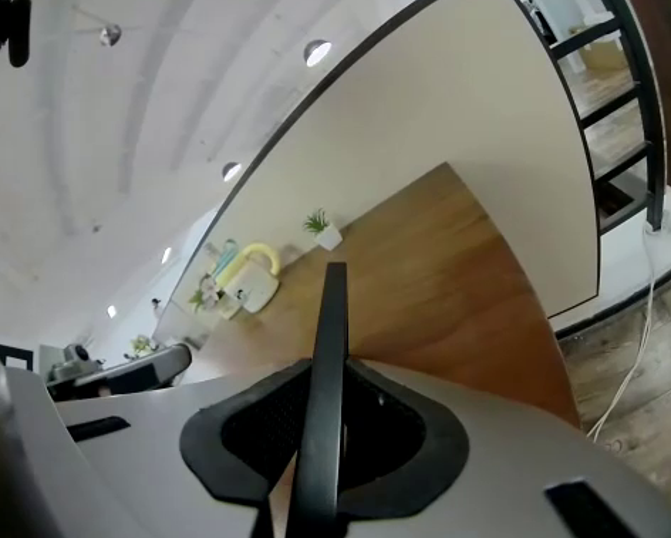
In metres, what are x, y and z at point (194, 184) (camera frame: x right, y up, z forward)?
(-3.342, 1.970, 4.251)

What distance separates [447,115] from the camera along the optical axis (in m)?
0.308

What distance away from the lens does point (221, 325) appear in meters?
0.780

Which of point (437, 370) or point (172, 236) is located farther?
point (172, 236)

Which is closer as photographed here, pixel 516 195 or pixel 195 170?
pixel 516 195

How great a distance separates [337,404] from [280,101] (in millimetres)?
6415

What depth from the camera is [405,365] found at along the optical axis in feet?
0.540

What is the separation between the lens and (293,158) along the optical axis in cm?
43.2

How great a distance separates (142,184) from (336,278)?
558.6 centimetres

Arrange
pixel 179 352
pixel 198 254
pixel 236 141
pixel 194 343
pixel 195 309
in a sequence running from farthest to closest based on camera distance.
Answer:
pixel 236 141, pixel 194 343, pixel 198 254, pixel 195 309, pixel 179 352

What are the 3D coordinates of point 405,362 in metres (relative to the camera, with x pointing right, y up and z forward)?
(0.058, -0.077, 0.166)

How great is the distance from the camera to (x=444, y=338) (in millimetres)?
156

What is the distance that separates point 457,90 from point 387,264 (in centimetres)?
33.1

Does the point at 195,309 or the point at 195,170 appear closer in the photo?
the point at 195,309

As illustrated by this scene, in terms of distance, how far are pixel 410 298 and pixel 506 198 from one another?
1.197 feet

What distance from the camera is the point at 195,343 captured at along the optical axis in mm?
1518

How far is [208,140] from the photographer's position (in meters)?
4.009

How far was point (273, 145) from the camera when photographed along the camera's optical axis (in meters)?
0.425

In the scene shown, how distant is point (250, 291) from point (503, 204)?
24.14 inches

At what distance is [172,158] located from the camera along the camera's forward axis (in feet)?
11.776

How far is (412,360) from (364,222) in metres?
0.327

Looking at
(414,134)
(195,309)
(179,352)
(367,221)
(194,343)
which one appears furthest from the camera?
(194,343)

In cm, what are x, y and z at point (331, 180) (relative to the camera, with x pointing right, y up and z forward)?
(-0.7, 19.5, 44.6)
